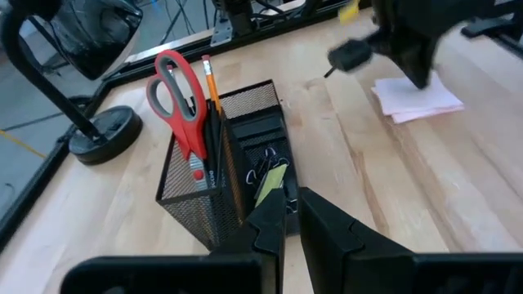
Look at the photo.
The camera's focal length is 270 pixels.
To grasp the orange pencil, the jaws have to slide left.
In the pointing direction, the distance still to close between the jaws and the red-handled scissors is 130 mm.
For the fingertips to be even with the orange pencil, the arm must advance 169 mm.
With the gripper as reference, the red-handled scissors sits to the left.
